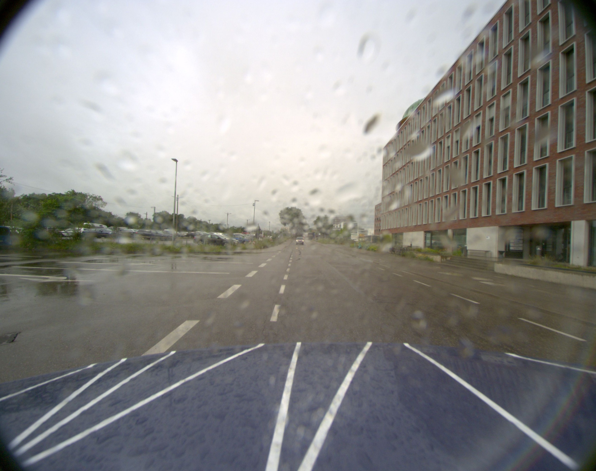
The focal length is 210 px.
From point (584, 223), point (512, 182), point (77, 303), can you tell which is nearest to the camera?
point (77, 303)

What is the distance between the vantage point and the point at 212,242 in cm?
2371

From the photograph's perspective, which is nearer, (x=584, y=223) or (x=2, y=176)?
(x=584, y=223)

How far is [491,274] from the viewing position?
37.3 ft

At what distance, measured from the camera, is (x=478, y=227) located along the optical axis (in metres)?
19.0

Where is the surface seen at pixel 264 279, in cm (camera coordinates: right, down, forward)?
(-136, 165, 823)

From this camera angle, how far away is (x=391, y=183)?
1567 inches

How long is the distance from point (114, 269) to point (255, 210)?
64.0 feet

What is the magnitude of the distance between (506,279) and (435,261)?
727cm

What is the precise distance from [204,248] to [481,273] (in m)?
21.0

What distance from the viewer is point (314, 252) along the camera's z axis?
75.2 feet

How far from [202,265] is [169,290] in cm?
571

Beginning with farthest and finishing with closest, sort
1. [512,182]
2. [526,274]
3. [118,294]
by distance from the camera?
[512,182]
[526,274]
[118,294]

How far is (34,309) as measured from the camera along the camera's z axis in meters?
4.67

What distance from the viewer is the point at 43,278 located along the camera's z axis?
772cm

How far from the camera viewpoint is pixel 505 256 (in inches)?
664

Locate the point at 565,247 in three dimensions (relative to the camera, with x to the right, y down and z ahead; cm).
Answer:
(1834, 68, 1442)

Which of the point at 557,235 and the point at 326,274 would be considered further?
the point at 557,235

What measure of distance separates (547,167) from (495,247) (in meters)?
6.55

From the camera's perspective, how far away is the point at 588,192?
38.0 feet

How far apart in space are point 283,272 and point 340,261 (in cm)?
549

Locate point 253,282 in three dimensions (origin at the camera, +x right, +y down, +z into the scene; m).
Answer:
(-1.69, 1.67, 7.82)

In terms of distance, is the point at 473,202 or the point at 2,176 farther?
the point at 2,176
